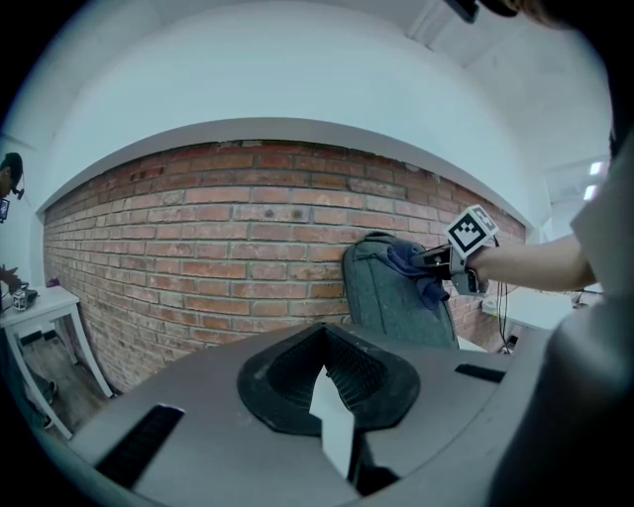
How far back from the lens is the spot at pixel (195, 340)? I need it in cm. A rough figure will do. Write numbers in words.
Thirty-nine centimetres.
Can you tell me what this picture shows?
A fisheye view of a room with a brick wall, where a person's arm with a marker-tagged device reaches toward a dark blue cloth by a grey-green backpack.
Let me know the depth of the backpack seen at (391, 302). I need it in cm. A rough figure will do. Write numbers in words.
Twenty-seven centimetres.
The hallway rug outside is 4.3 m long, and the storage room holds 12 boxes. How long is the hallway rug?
4.3 m
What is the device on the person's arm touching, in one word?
Cloth
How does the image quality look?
Slightly soft, with fisheye distortion and dark corners
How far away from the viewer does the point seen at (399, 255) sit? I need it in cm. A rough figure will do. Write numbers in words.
Thirty-four centimetres.
